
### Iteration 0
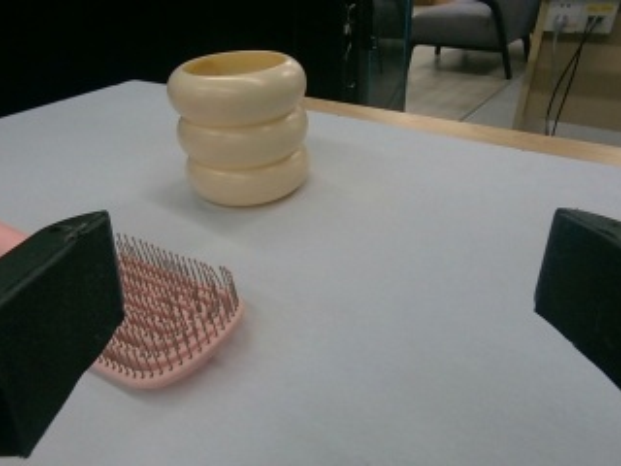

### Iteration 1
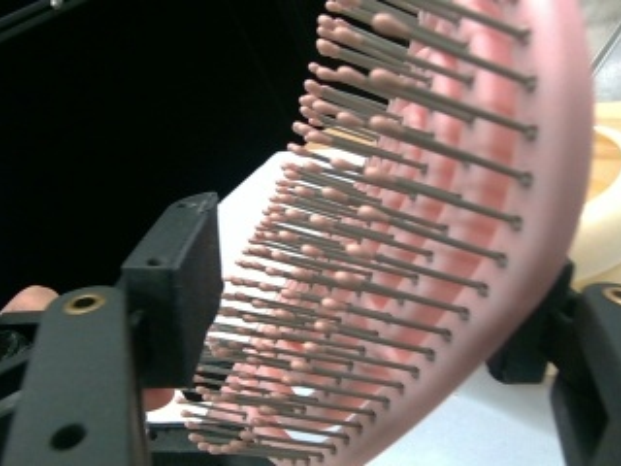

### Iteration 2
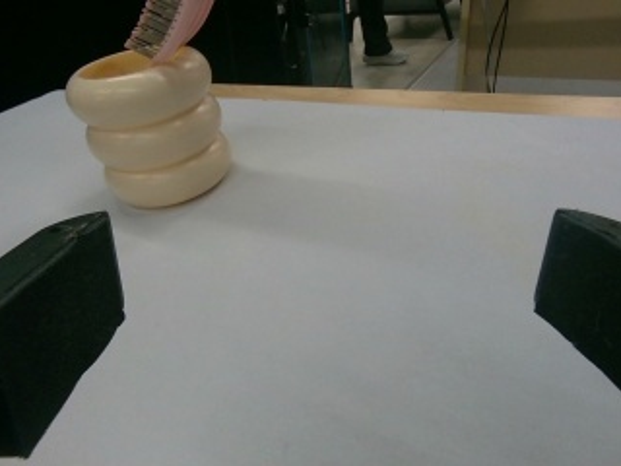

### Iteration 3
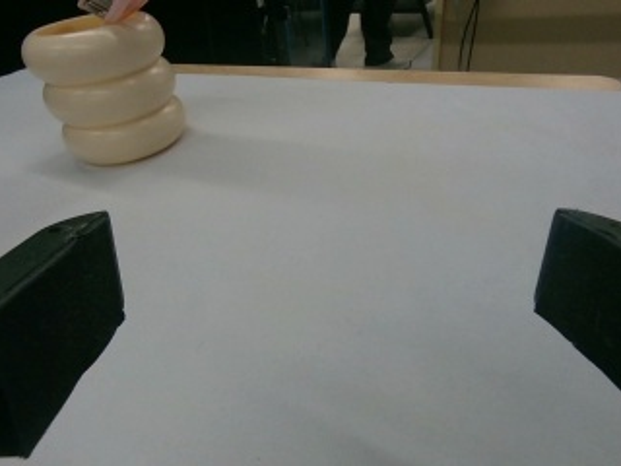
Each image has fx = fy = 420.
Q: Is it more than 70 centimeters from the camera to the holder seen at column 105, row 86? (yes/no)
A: no
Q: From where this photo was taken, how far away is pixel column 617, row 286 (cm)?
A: 7.4
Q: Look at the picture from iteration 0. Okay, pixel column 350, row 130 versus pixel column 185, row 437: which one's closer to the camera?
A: pixel column 185, row 437
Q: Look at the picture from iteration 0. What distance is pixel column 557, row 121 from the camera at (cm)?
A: 136.8
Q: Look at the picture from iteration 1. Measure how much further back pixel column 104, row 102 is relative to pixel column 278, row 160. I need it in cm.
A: 44.5
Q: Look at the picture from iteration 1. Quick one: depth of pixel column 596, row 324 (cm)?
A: 6.8
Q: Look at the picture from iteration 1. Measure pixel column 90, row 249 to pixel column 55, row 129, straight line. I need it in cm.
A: 31.7
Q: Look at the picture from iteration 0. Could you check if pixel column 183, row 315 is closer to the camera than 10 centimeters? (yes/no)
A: no
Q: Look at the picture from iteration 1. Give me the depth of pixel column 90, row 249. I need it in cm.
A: 110.8
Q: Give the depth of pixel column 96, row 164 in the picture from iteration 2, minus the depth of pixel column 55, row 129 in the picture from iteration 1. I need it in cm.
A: -58.8
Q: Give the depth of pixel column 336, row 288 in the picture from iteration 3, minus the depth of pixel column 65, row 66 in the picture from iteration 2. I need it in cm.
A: -104.4
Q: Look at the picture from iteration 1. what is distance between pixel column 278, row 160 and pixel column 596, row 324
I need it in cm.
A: 55.4
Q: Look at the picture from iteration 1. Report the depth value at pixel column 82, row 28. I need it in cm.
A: 97.5
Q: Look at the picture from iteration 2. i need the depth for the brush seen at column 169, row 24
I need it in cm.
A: 26.1
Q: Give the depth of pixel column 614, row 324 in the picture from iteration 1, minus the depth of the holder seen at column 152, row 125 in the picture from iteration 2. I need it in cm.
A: -21.9
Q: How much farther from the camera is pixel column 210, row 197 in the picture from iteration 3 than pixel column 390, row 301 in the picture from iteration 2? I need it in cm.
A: 6.7
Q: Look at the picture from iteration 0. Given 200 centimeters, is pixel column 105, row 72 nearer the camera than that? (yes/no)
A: yes
